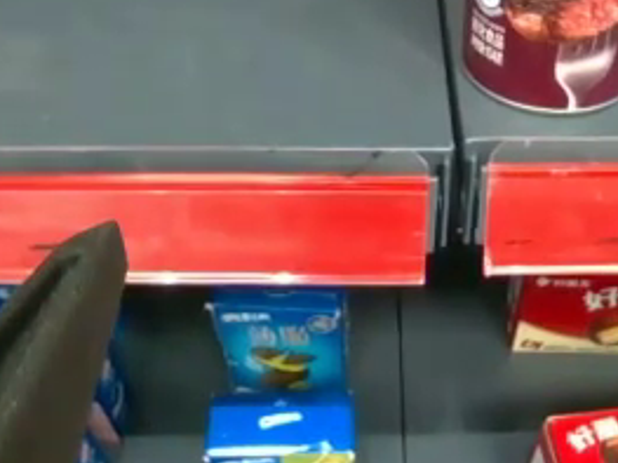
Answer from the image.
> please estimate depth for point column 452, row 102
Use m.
Maybe 0.283m.
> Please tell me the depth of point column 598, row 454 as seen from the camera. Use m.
About 0.484m.
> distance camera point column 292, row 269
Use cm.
Around 27.5cm.
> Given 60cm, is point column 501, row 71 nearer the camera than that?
yes
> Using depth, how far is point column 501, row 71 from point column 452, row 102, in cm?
Straight line: 2.3cm.
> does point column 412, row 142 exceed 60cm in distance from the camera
no
